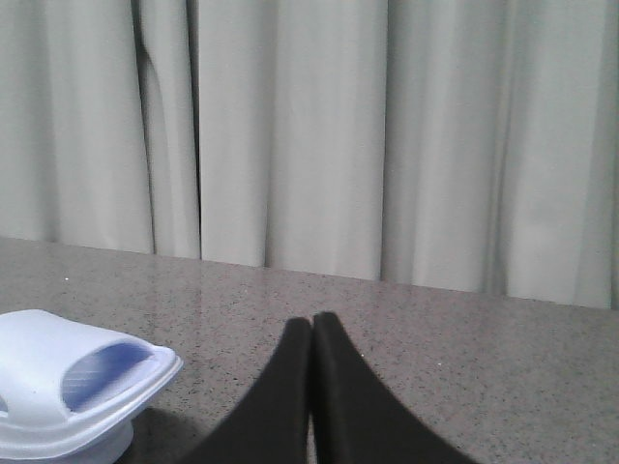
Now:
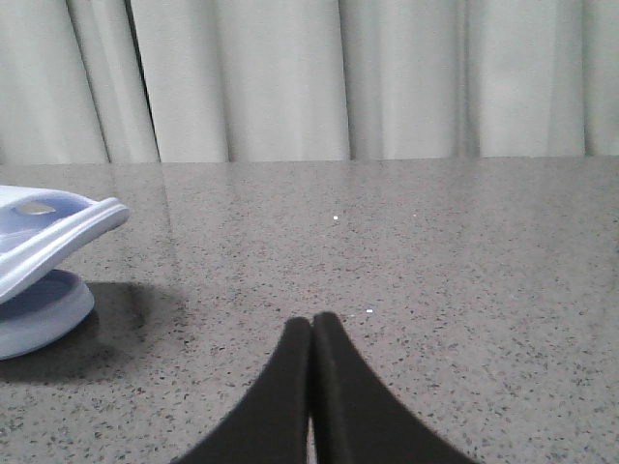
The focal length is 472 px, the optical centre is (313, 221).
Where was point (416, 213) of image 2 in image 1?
[441, 360]
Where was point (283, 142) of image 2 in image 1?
[318, 255]
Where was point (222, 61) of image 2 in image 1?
[272, 177]
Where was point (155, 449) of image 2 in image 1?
out of view
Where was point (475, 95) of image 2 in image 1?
[505, 236]
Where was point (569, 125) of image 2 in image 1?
[596, 277]
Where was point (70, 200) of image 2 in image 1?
[131, 344]
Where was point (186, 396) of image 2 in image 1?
out of view
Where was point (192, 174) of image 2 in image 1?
[230, 278]
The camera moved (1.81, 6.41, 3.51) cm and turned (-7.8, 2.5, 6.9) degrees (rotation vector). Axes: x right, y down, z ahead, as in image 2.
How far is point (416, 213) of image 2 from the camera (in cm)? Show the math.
In image 1: (441, 360)
Lens distortion: small
With the camera's turn undone = (441, 360) rotated by (7.8, -2.5, -6.9) degrees = (427, 277)
Parallax in y = 277 - 213 = 64 px
Pixels from centre = 277 - 221 = 56 px
Depth = (focal length * move down - pixels from centre * move ahead) / parallax = (472 * 6.41 - 56 * 3.51) / 64 = (3025.52 - 196.56) / 64 = 2828.96 / 64 = 44.2 cm
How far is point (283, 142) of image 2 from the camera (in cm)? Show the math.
In image 1: (318, 255)
Lens distortion: small
With the camera's turn undone = (318, 255) rotated by (7.8, -2.5, -6.9) degrees = (298, 191)
Parallax in y = 191 - 142 = 49 px
Pixels from centre = 191 - 221 = -30 px
Depth = (focal length * move down - pixels from centre * move ahead) / parallax = (472 * 6.41 - (-30) * 3.51) / 49 = (3025.52 - (-105.3)) / 49 = 3130.82 / 49 = 63.9 cm
